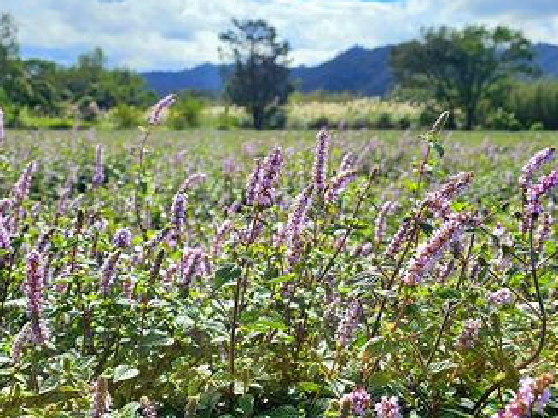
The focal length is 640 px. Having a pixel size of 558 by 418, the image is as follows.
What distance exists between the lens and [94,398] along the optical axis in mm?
2053

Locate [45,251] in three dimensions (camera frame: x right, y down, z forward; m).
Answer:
(-1.21, 0.22, 3.34)

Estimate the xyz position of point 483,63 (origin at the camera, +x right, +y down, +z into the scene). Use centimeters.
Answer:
(2064, -1461, 6493)

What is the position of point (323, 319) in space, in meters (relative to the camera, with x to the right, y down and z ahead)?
(0.19, 0.48, 2.78)

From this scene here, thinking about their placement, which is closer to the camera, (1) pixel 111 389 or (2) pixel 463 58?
(1) pixel 111 389

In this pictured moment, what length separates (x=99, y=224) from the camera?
354cm

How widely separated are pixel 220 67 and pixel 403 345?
217 feet

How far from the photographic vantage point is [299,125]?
144 ft

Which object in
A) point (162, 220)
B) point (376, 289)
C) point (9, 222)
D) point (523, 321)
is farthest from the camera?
point (162, 220)

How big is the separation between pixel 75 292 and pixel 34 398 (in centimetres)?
85

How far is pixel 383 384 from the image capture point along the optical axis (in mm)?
2290

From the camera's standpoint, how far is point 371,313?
9.11 feet

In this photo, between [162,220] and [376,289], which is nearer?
[376,289]

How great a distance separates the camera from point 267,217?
3314 millimetres

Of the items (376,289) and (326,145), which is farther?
(326,145)

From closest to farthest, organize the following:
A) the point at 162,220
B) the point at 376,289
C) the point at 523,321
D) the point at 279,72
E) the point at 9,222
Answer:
the point at 376,289 → the point at 523,321 → the point at 9,222 → the point at 162,220 → the point at 279,72

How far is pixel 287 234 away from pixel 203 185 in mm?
7011

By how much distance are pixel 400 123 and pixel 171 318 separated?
39.4 metres

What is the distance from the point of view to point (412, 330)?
2.50m

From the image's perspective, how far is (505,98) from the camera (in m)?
62.1

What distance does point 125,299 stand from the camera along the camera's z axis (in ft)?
8.72

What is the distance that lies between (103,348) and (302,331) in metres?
0.91

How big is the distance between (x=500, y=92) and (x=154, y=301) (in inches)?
2626
